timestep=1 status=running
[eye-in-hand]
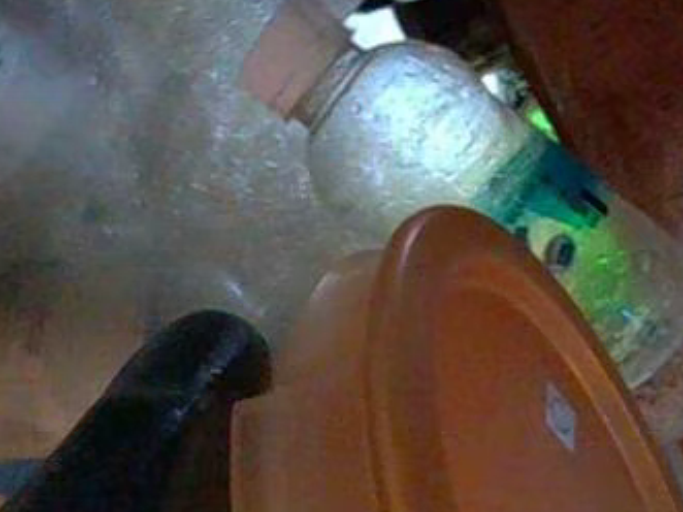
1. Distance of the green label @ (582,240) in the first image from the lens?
Estimated at 222 millimetres.
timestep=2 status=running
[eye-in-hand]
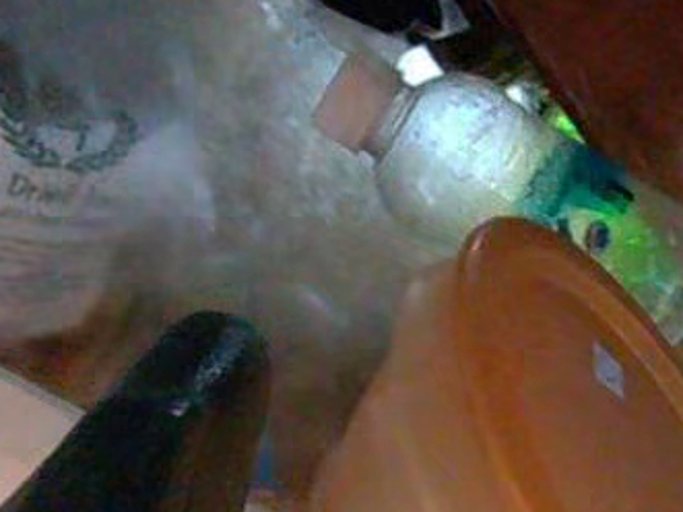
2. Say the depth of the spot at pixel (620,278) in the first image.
Somewhere near 228 millimetres.
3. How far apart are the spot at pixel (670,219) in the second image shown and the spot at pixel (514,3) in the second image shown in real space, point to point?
That's roughly 100 millimetres.
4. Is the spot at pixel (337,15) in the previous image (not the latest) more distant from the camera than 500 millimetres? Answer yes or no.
no
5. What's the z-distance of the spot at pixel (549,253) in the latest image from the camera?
That's 201 millimetres.
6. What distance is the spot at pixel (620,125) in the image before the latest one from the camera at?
Its depth is about 253 millimetres.
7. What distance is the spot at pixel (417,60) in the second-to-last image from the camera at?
The camera is 222 millimetres from the spot at pixel (417,60) in the second-to-last image.
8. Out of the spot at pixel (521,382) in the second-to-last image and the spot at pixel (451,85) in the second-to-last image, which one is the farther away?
It's the spot at pixel (451,85) in the second-to-last image.
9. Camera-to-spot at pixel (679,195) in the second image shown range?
Estimated at 294 millimetres.
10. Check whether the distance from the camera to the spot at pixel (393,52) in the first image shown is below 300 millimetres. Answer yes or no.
yes
